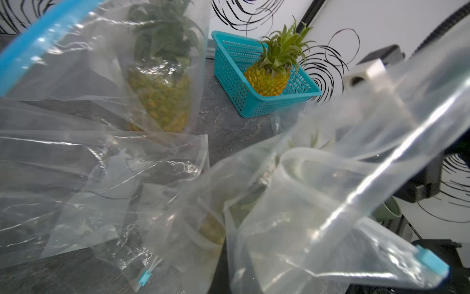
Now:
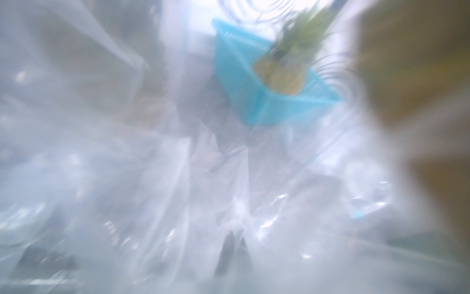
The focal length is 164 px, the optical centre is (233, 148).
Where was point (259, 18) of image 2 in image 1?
[250, 19]
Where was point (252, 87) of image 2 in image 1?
[246, 90]
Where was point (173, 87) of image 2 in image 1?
hidden
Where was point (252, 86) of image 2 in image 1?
[246, 90]
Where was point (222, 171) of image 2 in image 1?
[228, 154]
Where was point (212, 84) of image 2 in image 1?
[214, 85]
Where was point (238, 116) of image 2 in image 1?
[236, 111]
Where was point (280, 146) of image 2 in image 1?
[270, 132]
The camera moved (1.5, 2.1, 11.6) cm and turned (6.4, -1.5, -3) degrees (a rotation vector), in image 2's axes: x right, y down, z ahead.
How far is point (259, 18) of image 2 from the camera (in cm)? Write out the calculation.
Same point in image 1: (250, 19)
Lens distortion: small, but non-square pixels can throw off triangulation
Depth by eye ≈ 50.7 cm
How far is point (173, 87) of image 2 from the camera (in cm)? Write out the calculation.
Same point in image 1: hidden, so can't triangulate
Depth by eye ≈ 33.6 cm
